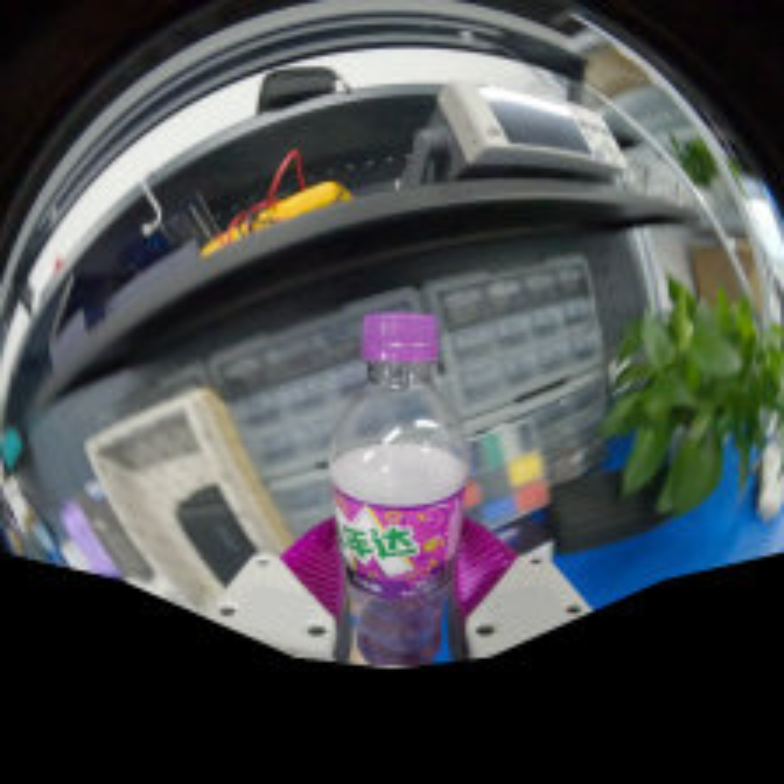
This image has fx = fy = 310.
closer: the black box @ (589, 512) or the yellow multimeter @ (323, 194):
The yellow multimeter.
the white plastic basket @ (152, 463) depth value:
13.4in.
